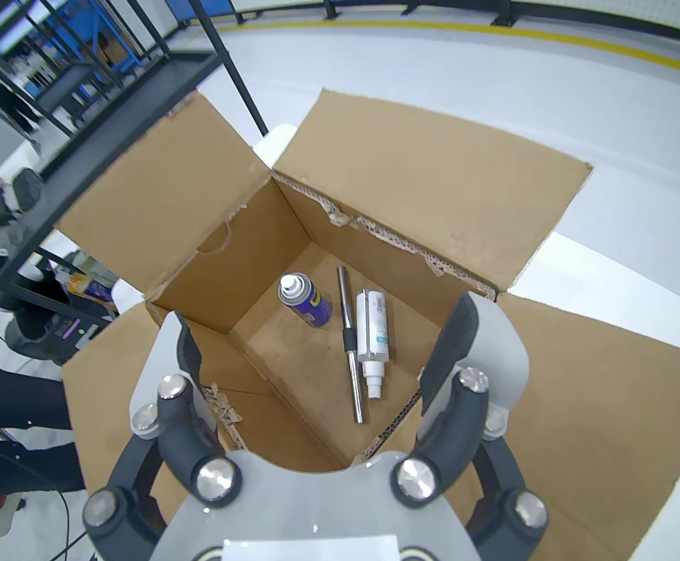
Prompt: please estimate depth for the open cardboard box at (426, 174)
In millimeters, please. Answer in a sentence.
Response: From the lens, the open cardboard box at (426, 174) is about 252 millimeters away.

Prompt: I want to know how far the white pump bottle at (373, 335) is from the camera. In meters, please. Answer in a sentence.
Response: The distance between the lens and the white pump bottle at (373, 335) is 0.334 meters.

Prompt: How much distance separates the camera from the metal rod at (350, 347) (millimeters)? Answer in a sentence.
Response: The metal rod at (350, 347) appears at a camera distance of 356 millimeters.

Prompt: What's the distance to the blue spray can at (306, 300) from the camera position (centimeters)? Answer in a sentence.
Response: The blue spray can at (306, 300) appears at a camera distance of 32.1 centimeters.

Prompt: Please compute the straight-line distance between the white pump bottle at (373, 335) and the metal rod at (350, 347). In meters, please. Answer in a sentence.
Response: The segment joining the white pump bottle at (373, 335) and the metal rod at (350, 347) has a length of 0.042 meters.

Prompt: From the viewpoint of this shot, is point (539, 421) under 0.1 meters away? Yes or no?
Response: no

